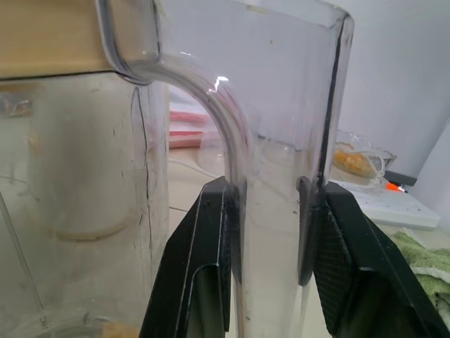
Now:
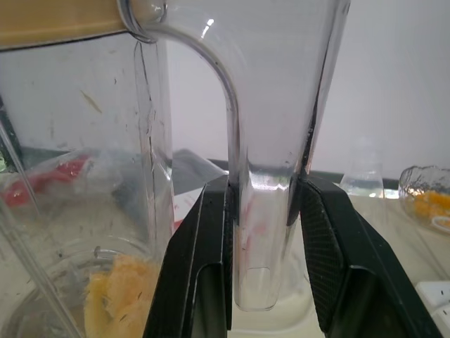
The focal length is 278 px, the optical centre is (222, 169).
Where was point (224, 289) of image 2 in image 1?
on the gripper
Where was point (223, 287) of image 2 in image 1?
on the gripper
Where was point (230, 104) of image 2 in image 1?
moved
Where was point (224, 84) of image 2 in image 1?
moved
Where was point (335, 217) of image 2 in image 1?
on the gripper
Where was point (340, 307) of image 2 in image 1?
on the gripper
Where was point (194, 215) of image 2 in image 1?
on the gripper
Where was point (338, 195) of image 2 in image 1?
on the gripper
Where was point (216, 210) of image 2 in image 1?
on the gripper
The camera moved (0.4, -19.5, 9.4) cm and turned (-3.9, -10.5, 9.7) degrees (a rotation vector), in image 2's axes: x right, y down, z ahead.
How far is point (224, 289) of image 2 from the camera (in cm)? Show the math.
Same point in image 1: it moves with the camera, so can't triangulate
Estimated depth ≈ 6.2 cm
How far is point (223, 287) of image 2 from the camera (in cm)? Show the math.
Same point in image 1: it moves with the camera, so can't triangulate
Estimated depth ≈ 6.2 cm
